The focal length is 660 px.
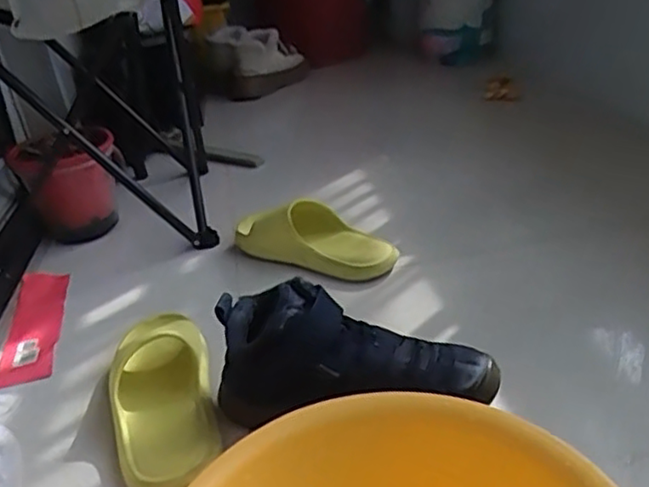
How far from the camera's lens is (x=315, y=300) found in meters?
0.639

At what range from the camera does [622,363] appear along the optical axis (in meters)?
1.589

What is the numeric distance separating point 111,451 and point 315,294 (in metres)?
0.259

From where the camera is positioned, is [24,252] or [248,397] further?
[24,252]

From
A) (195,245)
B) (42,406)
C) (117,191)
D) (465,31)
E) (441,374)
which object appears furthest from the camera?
(465,31)

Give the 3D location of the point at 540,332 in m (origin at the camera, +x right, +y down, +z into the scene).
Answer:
(0.571, 0.235, 1.748)

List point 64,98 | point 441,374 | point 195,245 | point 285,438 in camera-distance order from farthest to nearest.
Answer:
point 64,98 > point 195,245 > point 441,374 > point 285,438

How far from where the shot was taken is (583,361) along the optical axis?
166.9 cm

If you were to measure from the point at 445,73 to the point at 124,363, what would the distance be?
1518mm

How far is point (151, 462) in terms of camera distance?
0.606 m

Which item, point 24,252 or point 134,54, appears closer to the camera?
point 24,252

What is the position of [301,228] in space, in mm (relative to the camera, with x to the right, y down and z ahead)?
(-34, -22, 962)

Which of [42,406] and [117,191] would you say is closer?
[42,406]

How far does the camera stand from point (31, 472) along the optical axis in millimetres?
653

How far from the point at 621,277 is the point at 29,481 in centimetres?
123.2

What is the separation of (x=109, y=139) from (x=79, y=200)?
132mm

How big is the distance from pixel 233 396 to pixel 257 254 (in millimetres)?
350

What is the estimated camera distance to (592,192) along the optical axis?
134.6 centimetres

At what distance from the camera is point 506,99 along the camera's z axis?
1.555 metres

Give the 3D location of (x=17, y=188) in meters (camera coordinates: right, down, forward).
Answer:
(-0.629, -0.112, 1.342)

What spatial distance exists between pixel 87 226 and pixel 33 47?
18.82 inches

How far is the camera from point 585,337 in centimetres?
164.3

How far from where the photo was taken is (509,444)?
1.551 ft
